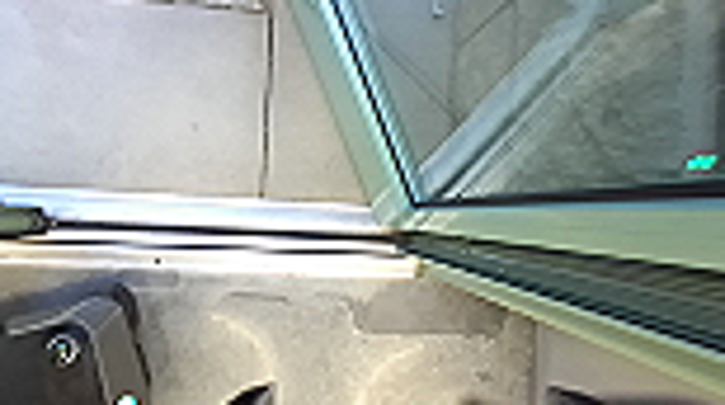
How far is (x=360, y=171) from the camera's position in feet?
3.71

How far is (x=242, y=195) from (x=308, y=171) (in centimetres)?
18.3

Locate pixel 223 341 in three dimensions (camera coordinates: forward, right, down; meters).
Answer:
(1.113, -0.366, 0.367)

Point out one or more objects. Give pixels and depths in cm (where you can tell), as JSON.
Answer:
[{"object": "green-framed glass door", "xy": [397, 209]}, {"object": "metal threshold", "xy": [228, 251], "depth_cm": 110.3}]

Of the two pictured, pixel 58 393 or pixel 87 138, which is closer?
pixel 58 393

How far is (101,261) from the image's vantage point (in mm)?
1045

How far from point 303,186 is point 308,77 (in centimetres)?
29.1

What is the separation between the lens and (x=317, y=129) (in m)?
1.14

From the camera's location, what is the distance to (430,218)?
800 mm

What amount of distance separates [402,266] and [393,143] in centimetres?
42.8

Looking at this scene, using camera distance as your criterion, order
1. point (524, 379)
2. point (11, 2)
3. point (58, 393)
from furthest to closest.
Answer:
1. point (524, 379)
2. point (11, 2)
3. point (58, 393)

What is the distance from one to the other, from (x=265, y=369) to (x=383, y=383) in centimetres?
32.2

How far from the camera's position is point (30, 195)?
1.02 m

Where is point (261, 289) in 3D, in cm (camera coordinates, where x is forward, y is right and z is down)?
(112.6, -26.9, 23.2)

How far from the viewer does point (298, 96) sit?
1.13 m

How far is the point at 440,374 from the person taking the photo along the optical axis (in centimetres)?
118.9

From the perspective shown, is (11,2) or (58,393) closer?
(58,393)

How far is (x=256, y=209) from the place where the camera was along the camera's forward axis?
3.641ft
